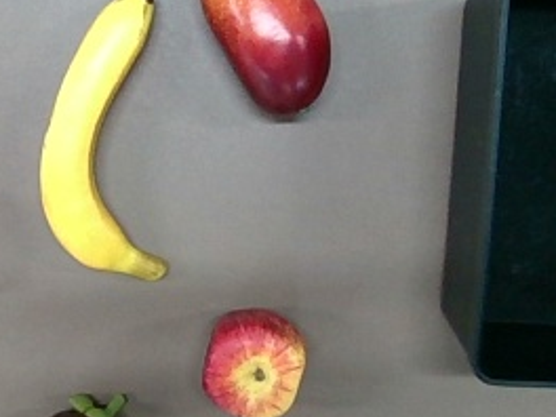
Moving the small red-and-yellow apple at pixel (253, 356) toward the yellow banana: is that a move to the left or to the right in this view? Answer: left
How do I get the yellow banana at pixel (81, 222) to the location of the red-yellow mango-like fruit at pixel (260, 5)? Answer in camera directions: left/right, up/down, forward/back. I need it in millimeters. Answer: 110 millimetres right, 129 millimetres up and 47 millimetres back
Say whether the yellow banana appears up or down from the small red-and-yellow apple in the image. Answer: up
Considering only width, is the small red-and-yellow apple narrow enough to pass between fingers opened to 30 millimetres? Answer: no
